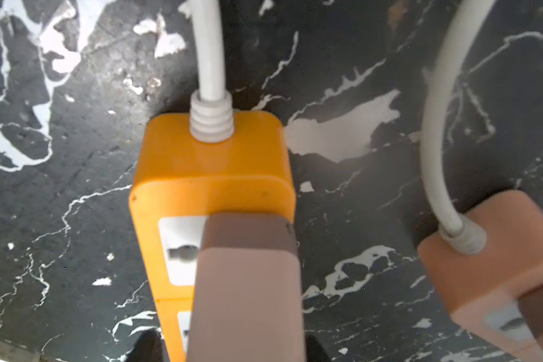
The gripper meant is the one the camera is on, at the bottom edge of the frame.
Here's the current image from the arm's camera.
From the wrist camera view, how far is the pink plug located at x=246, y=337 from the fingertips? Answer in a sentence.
The distance from the fingertips to the pink plug located at x=246, y=337 is 0.023 meters.
